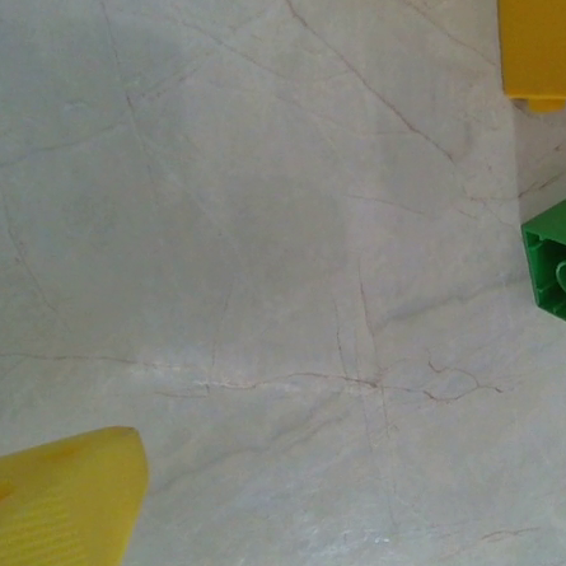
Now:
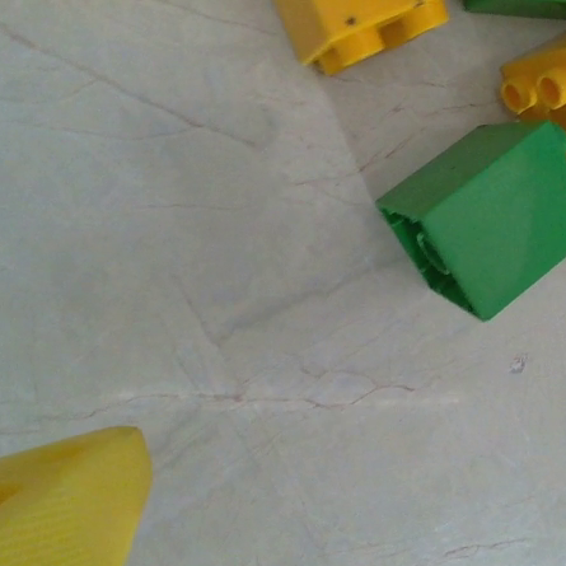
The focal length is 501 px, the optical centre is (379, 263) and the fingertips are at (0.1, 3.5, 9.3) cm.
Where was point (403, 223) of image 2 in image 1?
[542, 248]
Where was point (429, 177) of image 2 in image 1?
out of view
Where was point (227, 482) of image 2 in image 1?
[342, 460]
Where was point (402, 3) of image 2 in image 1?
out of view
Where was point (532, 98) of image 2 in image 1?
out of view
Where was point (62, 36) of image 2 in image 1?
[334, 23]
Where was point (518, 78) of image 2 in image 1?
out of view
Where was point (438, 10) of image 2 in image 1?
out of view
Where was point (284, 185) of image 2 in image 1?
[462, 198]
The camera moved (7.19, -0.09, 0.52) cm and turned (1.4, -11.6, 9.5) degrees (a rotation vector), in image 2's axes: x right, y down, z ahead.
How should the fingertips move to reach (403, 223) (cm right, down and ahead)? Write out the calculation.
Same point in image 1: (542, 248)
Lens distortion: small
Corrected for the turn = (542, 248) rotated by (-1.4, 11.6, -9.5) degrees = (659, 221)
Shift in x = 659 - 403 = 256 px
Pixels from centre = 659 - 379 = 280 px
Depth = (focal length * move right - pixels from centre * move ahead) / shift = (501 * 7.19 - 280 * 0.52) / 256 = (3602.19 - 145.6) / 256 = 3456.59 / 256 = 13.5 cm
Right of the camera = (x - centre x) * depth / focal length = (403 - 379) * 13.5 / 501 = 0.6 cm
Down from the camera = (y - centre y) * depth / focal length = (223 - 263) * 13.5 / 501 = -1.1 cm
From the fingertips = (right, down, depth) - fingertips = (0.6, -1.1, 13.5) - (0.1, 3.5, 9.3) = (0.5, -4.6, 4.2) cm
If I closed now, would that point be between the fingertips? no
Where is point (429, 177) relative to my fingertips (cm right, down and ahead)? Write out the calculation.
Same point in image 1: out of view, so can't triangulate
Depth by eye: about 12.6 cm
Right of the camera = (x - centre x) * depth / focal length = (429 - 379) * 12.6 / 501 = 1.3 cm
Down from the camera = (y - centre y) * depth / focal length = (177 - 263) * 12.6 / 501 = -2.2 cm
From the fingertips = (right, down, depth) - fingertips = (1.3, -2.2, 12.6) - (0.1, 3.5, 9.3) = (1.2, -5.7, 3.3) cm
If I closed now, would that point be between the fingertips? no
